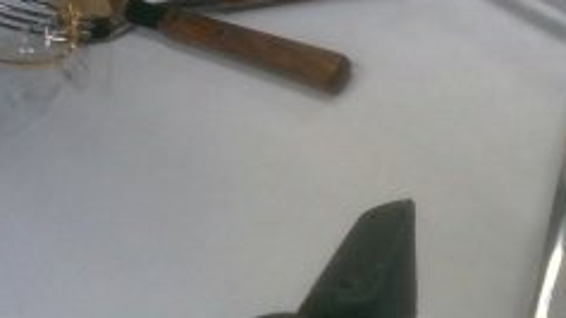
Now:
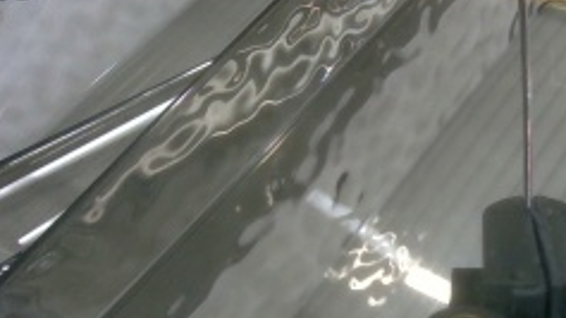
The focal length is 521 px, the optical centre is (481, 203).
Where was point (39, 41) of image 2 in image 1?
out of view
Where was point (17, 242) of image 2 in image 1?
out of view
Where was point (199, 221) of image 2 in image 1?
out of view
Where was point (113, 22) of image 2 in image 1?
out of view
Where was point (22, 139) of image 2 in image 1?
out of view
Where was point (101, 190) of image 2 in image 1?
out of view
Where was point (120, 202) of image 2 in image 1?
out of view
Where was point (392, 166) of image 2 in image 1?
out of view
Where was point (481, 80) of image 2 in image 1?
out of view
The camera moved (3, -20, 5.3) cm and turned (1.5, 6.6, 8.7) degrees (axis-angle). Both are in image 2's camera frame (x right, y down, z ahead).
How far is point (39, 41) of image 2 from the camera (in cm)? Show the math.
In image 1: out of view, so can't triangulate
Depth by eye ≈ 26.0 cm
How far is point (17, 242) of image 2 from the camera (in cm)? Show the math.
In image 1: out of view, so can't triangulate
Depth by eye ≈ 24.2 cm
